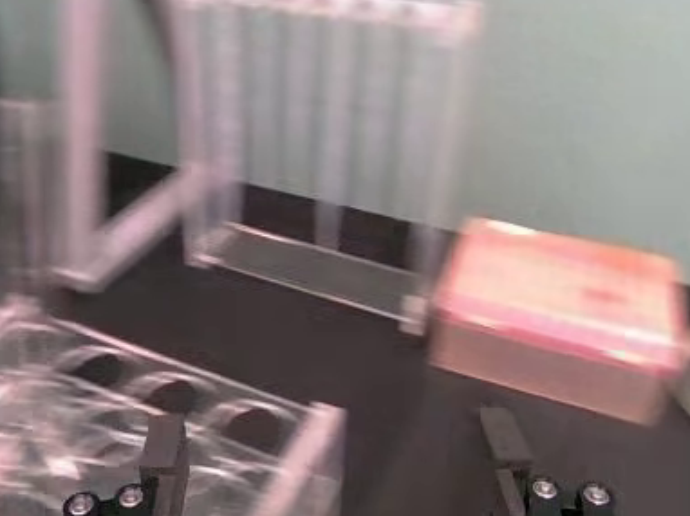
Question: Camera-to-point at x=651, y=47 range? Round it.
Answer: Roughly 69 centimeters from the viewpoint.

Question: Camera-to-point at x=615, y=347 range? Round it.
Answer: Roughly 37 centimeters from the viewpoint.

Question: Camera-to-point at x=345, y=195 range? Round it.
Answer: Roughly 90 centimeters from the viewpoint.

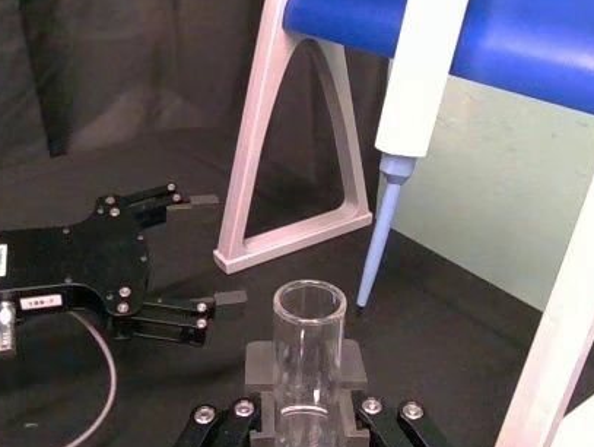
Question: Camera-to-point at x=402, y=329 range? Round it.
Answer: Roughly 45 centimeters from the viewpoint.

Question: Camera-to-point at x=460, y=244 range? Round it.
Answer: Roughly 92 centimeters from the viewpoint.

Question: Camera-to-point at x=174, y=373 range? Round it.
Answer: Roughly 40 centimeters from the viewpoint.

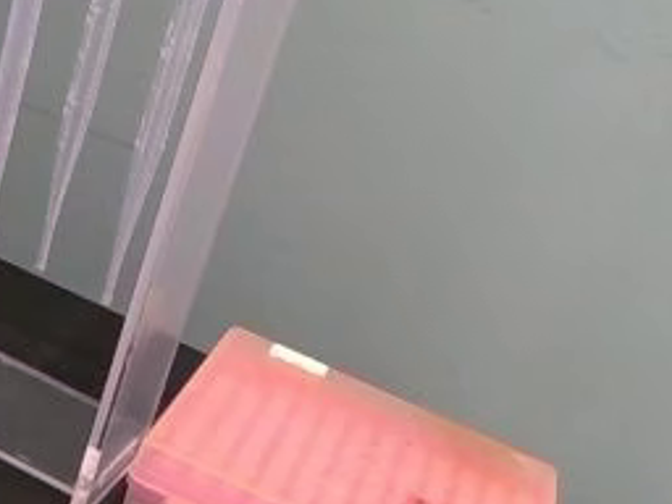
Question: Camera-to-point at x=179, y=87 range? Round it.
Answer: Roughly 28 centimeters from the viewpoint.

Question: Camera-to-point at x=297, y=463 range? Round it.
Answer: Roughly 29 centimeters from the viewpoint.

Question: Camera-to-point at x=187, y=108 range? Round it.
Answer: Roughly 29 centimeters from the viewpoint.

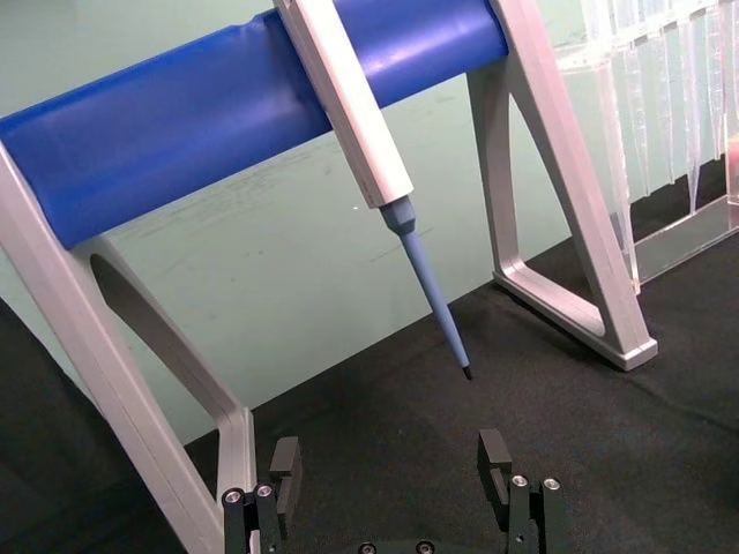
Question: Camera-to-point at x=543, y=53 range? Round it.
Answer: Roughly 25 centimeters from the viewpoint.

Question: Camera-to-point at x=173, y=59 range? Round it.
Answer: Roughly 23 centimeters from the viewpoint.

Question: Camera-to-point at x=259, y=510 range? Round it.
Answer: Roughly 14 centimeters from the viewpoint.

